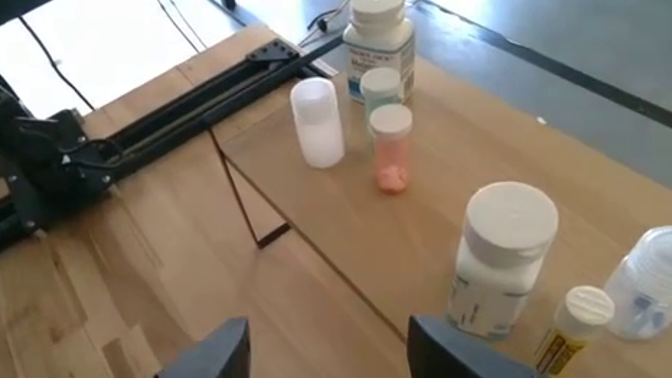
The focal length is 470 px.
Q1. Looking at this frame, how far are the fingertips from the white bottle at 379,29?
(A) 0.610 meters (B) 1.238 meters (C) 0.300 meters (D) 2.513 meters
A1. C

Q2. I need to line up with the medicine bottle at 390,119. How far sideways?
(A) left by 0.050 meters (B) right by 0.050 meters
A2. B

Q3. Is the medicine bottle at 390,119 beyond where the jaws end up after a 0.1 meters advance along their pointing direction?
(A) No (B) Yes
A3. B

